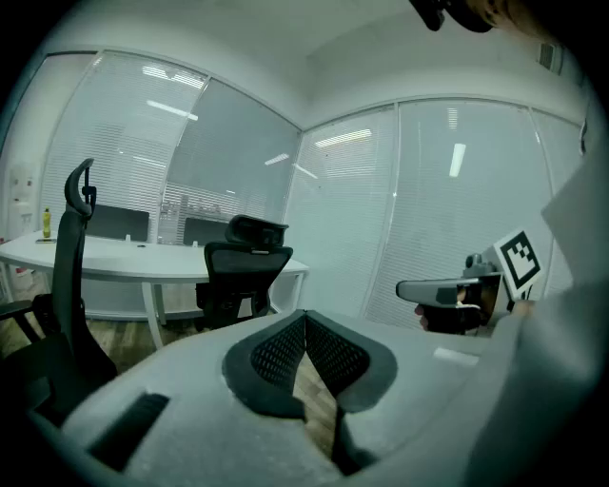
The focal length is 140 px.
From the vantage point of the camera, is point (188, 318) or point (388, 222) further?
point (188, 318)

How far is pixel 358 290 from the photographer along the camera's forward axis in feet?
3.431

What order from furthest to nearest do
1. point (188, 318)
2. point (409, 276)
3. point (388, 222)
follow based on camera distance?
point (188, 318)
point (388, 222)
point (409, 276)

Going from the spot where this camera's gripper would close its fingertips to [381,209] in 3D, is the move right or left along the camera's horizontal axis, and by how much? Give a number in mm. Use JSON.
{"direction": "right", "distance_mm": 554}

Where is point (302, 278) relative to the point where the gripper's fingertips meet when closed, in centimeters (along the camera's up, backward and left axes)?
(-30.6, -122.1, 4.0)

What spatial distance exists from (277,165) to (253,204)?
54.9 centimetres

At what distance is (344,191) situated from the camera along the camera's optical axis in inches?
47.37

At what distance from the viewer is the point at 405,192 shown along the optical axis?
86.9cm

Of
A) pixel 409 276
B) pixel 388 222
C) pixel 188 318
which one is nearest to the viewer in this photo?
pixel 409 276

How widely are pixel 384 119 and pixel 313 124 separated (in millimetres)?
920

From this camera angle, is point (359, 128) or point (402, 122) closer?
point (402, 122)

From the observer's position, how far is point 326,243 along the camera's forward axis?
4.213 ft

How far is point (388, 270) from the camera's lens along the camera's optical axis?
3.005 ft

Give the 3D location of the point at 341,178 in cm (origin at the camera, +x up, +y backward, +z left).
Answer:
(57.2, -123.9, -32.7)

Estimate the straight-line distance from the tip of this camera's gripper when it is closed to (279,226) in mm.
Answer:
687

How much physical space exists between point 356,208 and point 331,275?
0.604 meters

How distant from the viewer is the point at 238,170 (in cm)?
125.5

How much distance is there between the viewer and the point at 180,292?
1.105 meters

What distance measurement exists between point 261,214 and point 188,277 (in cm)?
103.6

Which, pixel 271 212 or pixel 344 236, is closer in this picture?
pixel 344 236

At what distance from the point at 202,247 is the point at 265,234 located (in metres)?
0.877

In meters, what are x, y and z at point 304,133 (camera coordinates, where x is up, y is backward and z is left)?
(1.417, -1.646, 0.007)

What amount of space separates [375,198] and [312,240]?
685 mm

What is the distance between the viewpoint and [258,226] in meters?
0.689

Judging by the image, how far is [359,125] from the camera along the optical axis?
1134 millimetres

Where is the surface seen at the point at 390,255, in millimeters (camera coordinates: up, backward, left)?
(-105, -918, -596)

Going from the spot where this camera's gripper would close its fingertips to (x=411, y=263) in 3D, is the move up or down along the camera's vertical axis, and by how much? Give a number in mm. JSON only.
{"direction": "down", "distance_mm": 103}
